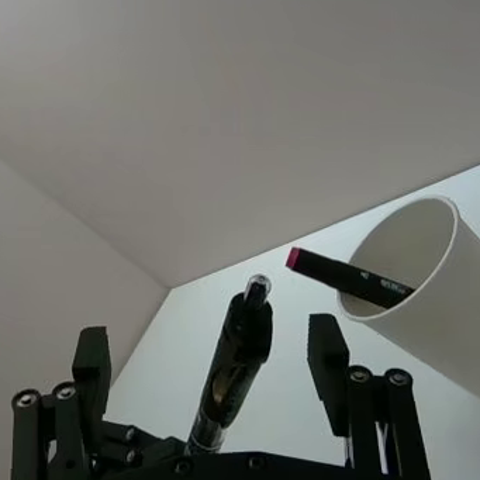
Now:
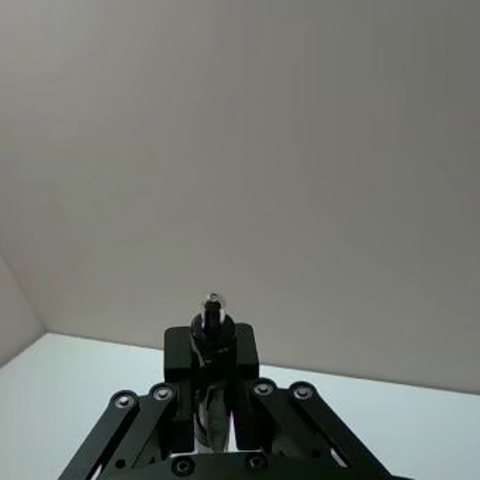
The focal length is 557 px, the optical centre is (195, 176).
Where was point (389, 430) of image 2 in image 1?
[470, 224]
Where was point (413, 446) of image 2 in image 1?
out of view
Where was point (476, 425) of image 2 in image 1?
out of view
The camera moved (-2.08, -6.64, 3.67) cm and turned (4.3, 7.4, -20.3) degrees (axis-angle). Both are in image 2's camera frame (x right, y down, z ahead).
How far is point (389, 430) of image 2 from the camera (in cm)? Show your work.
In image 1: (470, 224)
Lens distortion: small
Corrected for the turn = (470, 224) rotated by (-4.3, -7.4, 20.3) degrees = (351, 339)
Disparity in y = 339 - 430 = -91 px
Pixels from centre = 339 - 176 = 163 px
Depth = (focal length * move down - pixels from centre * move ahead) / disparity = (557 * (-6.64) - 163 * 3.67) / (-91) = (-3698.48 - 598.21) / (-91) = -4296.69 / (-91) = 47.2 cm
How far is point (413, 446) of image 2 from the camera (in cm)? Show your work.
In image 1: out of view, so can't triangulate
Estimated depth ~ 43.9 cm
